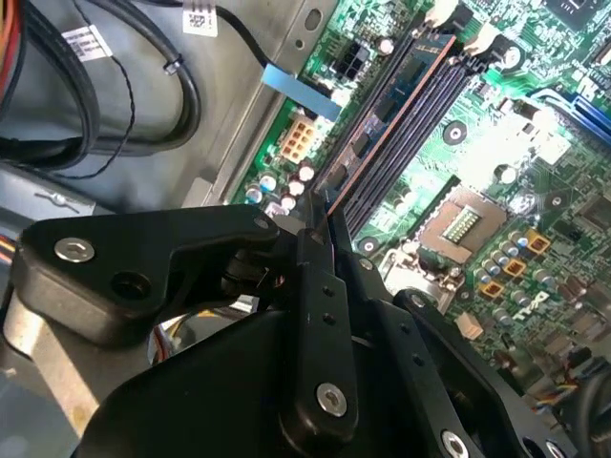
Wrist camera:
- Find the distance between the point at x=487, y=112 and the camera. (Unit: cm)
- 18.2 cm
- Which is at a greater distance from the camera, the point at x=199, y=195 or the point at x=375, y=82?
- The point at x=199, y=195
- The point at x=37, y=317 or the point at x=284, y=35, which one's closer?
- The point at x=37, y=317
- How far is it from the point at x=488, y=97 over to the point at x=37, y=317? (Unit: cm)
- 19.2 cm
